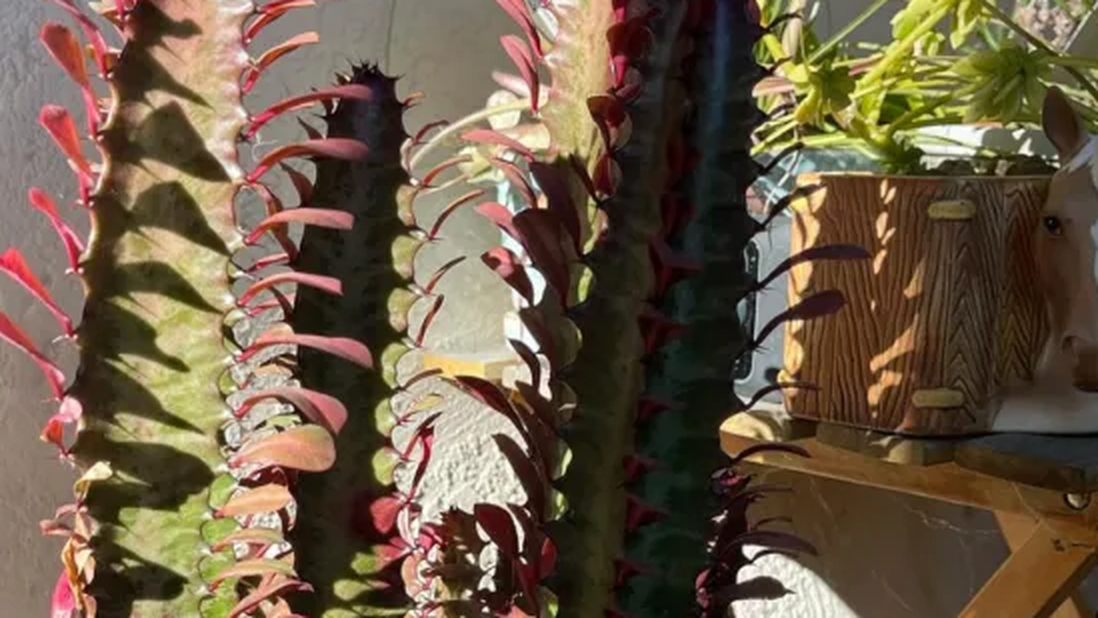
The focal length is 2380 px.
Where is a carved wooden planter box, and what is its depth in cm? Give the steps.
Position in the image: (915, 301)
Opposite edges: (853, 425), (975, 179)
Size in the image = √((975 - 853)² + (425 - 179)²) = 275 px
Real size ≈ 13.0 cm
Distance from the camera = focal length × real size / size in the image = 2380 × 13.0 / 275 = 112.5 cm
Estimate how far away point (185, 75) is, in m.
0.82
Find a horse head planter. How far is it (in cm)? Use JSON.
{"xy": [981, 289], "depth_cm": 112.3}
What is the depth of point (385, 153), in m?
0.89
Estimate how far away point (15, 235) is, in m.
1.15
